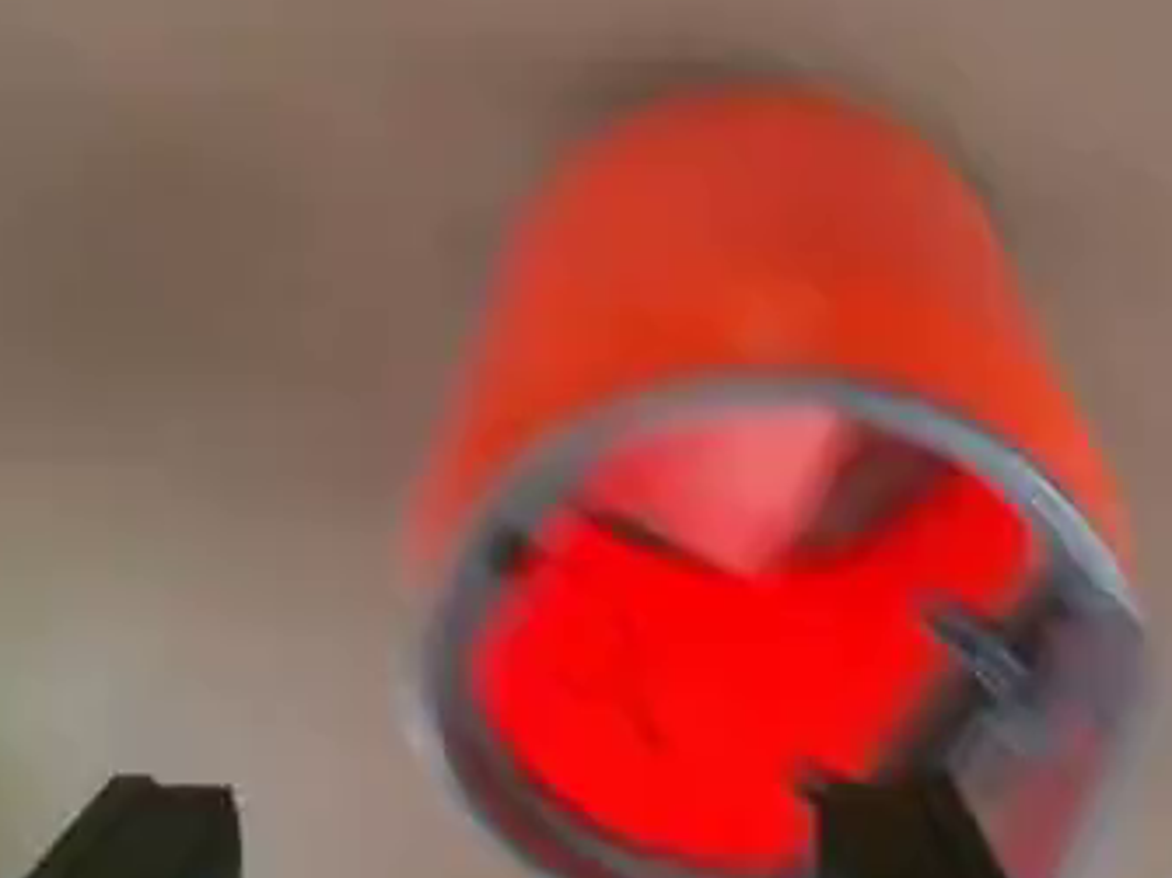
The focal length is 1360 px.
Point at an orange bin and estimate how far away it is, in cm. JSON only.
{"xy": [771, 519], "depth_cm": 49.8}
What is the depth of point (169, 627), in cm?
57.0
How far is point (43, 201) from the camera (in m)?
0.488
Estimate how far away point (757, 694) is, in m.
0.438
